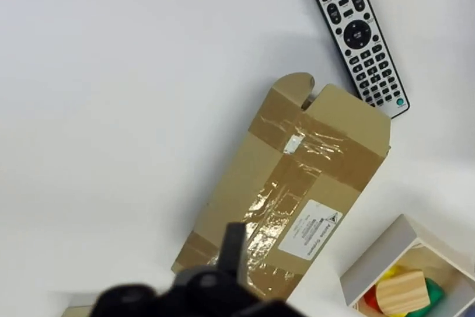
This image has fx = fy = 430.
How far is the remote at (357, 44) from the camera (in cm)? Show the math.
Physical size ~ 4.8 cm
Edge pixels: (340, 53), (382, 34)
Apparent size = sqrt((382 - 340)**2 + (53 - 34)**2) = 46 px
Distance from the camera = focal length * physical size / apparent size = 430 * 4.8 / 46 = 44.9 cm
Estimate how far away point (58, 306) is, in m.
0.61
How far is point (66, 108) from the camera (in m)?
0.50
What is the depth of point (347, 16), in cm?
45.1
